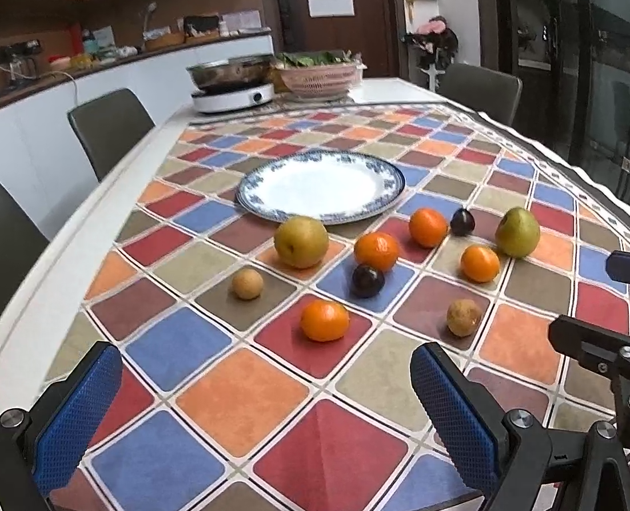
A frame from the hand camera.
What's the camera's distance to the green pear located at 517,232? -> approx. 29.6cm
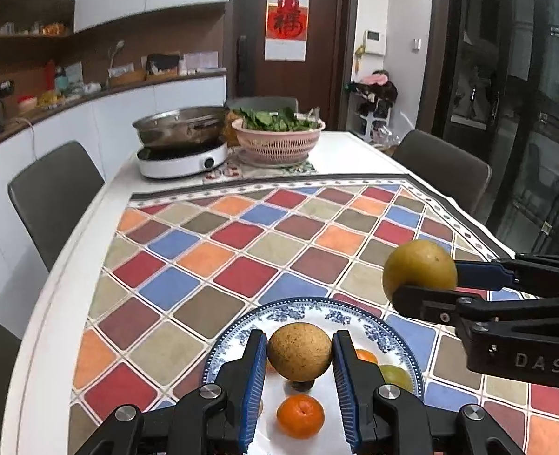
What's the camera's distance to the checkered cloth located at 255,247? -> approx. 44.4cm
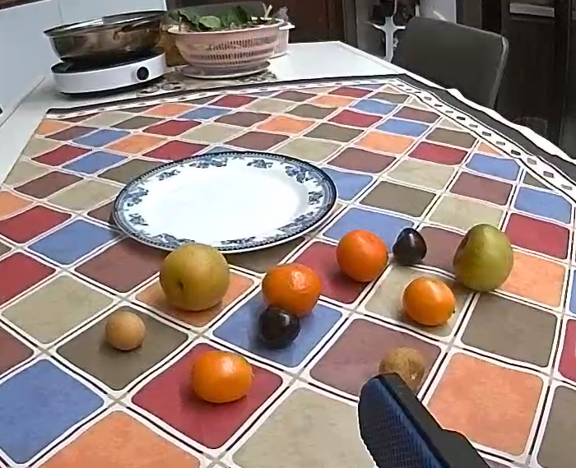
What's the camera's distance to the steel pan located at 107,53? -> approx. 92.5cm
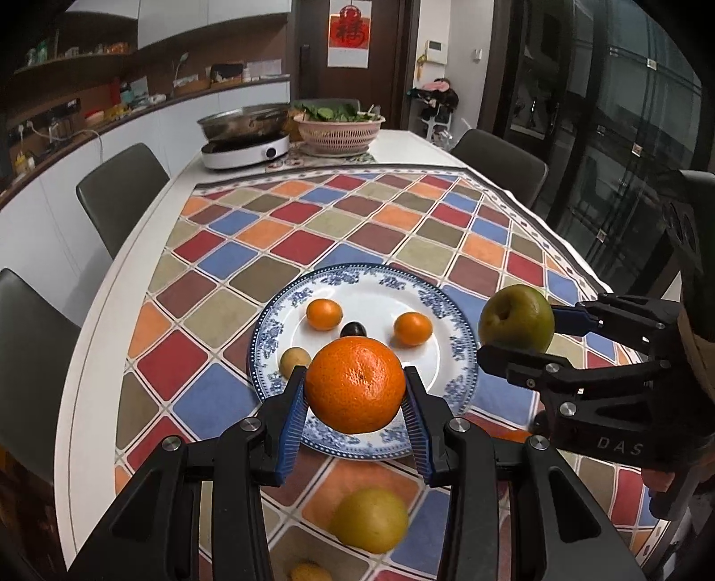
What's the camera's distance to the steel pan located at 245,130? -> approx. 52.8cm
